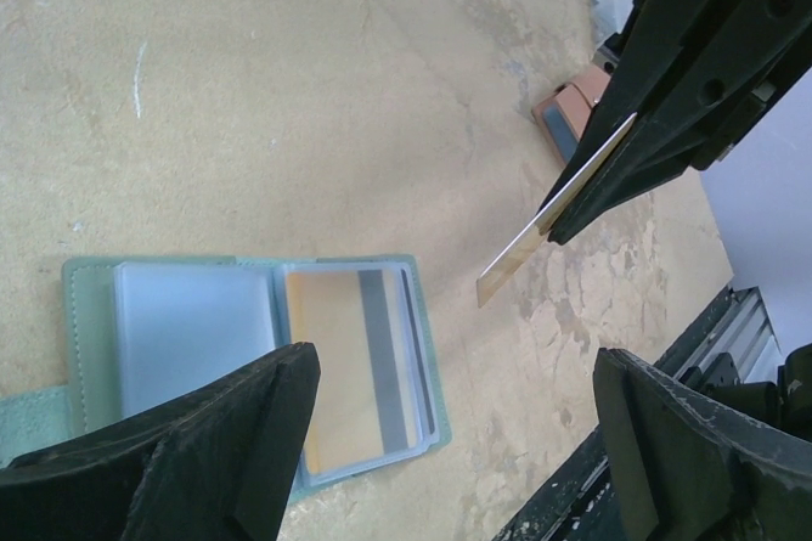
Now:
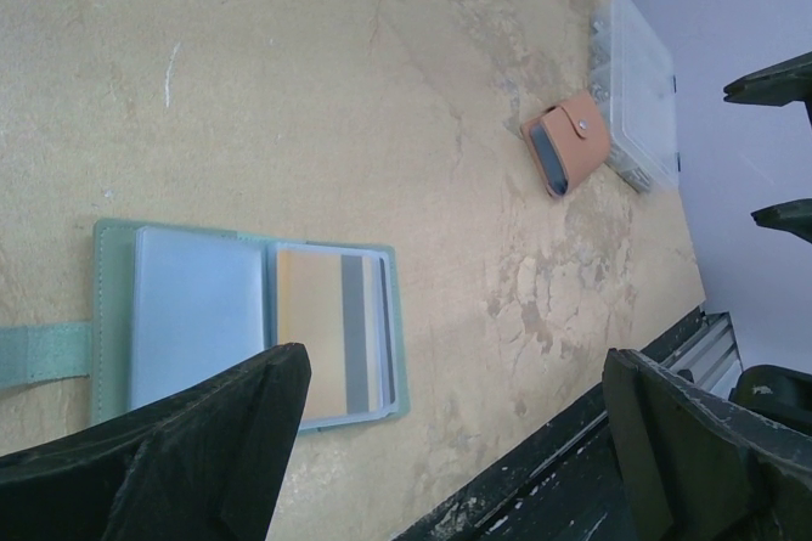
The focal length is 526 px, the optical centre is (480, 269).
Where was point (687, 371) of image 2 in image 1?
[726, 354]
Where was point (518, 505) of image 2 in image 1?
[575, 525]
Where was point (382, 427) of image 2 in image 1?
[422, 460]
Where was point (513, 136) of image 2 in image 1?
[525, 121]
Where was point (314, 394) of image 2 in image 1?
[344, 436]
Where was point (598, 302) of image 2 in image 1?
[631, 291]
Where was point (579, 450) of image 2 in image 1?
hidden
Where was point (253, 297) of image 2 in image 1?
[262, 331]
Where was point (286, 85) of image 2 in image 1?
[275, 83]
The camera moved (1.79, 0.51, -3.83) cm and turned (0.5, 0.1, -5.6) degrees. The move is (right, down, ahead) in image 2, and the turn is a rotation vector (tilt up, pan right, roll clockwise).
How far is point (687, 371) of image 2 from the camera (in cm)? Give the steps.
Same point in image 1: (726, 354)
Lens distortion: small
Without the rotation = (726, 354) rotated by (-0.5, -0.1, 5.6) degrees = (716, 382)
Parallax in x = 716 - 687 = 29 px
Pixels from centre = 716 - 480 = 236 px
Depth = (focal length * move right - pixels from centre * move ahead) / parallax = (526 * 1.79 - 236 * (-3.83)) / 29 = (941.54 - (-903.88)) / 29 = 1845.42 / 29 = 63.6 cm
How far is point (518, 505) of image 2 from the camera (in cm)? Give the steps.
Same point in image 1: (575, 525)
Lens distortion: small
Without the rotation = (575, 525) rotated by (-0.5, -0.1, 5.6) degrees = (549, 539)
Parallax in y = 539 - 505 = 34 px
Pixels from centre = 539 - 269 = 270 px
Depth = (focal length * move down - pixels from centre * move ahead) / parallax = (526 * 0.51 - 270 * (-3.83)) / 34 = (268.26 - (-1034.1)) / 34 = 1302.36 / 34 = 38.3 cm
